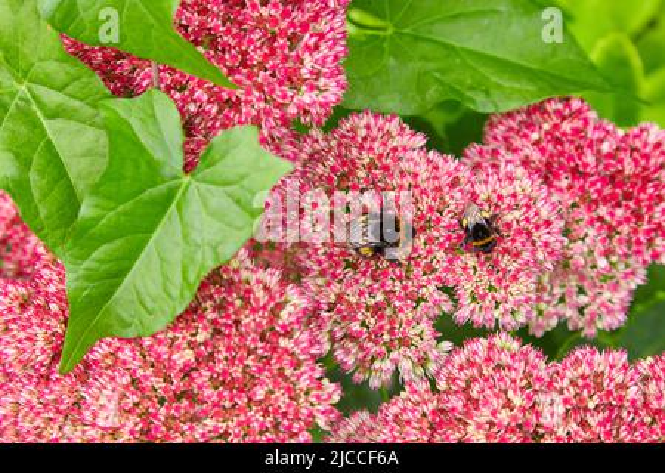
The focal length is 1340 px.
The true width of the dense pink inflorescence at [435, 257] is 8.1 centimetres.
The estimated length of the green leaf at [158, 220] is 7.7 centimetres.
The green leaf at [158, 220] lies at roughly 35.1 centimetres from the camera.
